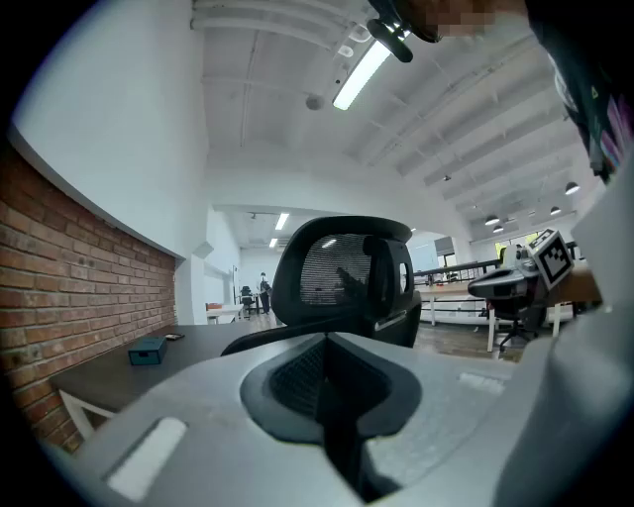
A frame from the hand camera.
The camera's distance to pixel column 258, row 154 comes out to 1.86 metres.
The camera's distance to pixel column 361, row 152 comes out to 2.34 metres.
The camera's distance to pixel column 367, row 124 comes out to 1.75 metres.
The camera's distance to pixel column 231, row 164 comes out to 1.69 metres.
